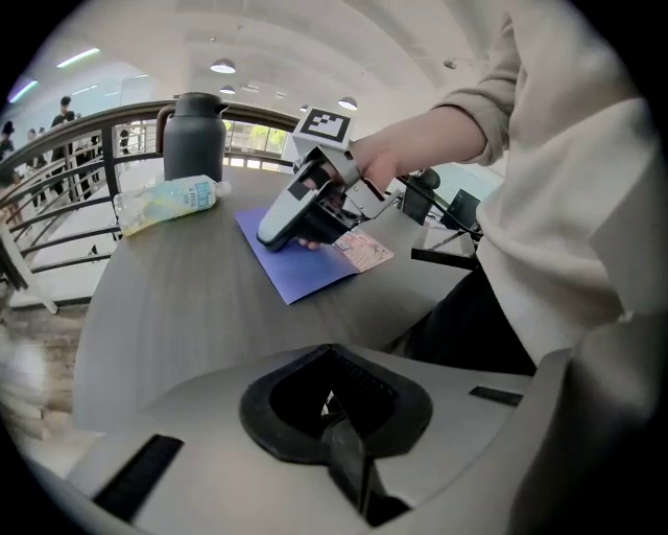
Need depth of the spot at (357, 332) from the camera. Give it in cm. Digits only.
17.9

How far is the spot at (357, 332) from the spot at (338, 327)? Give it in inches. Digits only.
1.0

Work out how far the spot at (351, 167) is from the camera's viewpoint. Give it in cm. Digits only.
15.7

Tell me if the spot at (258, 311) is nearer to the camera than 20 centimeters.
Yes

